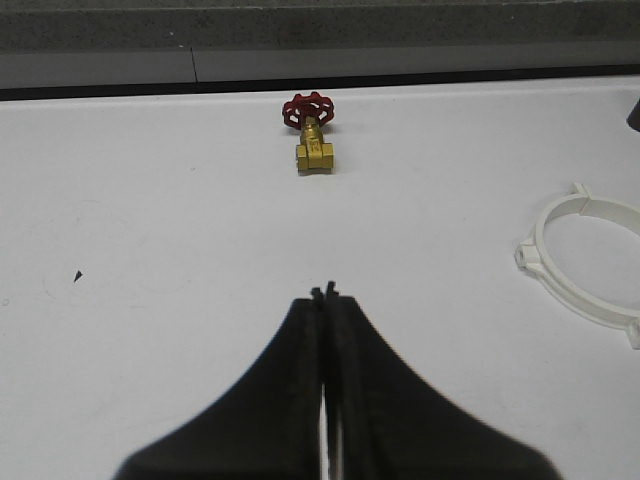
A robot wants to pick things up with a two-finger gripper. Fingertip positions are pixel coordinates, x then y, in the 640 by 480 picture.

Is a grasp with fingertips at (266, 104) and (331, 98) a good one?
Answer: No

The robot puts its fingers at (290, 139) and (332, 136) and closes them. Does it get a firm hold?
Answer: Yes

